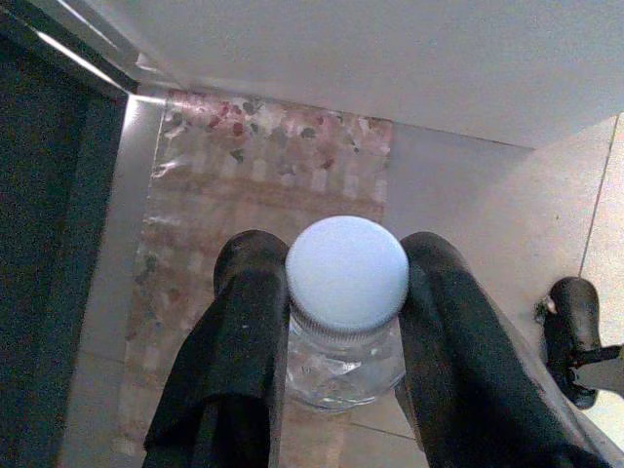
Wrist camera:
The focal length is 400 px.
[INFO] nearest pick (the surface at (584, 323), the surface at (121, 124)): the surface at (584, 323)
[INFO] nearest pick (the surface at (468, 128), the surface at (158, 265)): the surface at (468, 128)
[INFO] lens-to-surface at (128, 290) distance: 0.693 m
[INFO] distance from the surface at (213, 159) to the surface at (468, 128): 0.414 m
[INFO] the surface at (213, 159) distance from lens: 0.676 m
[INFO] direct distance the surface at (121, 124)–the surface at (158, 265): 0.252 m
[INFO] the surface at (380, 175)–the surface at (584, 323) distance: 0.375 m
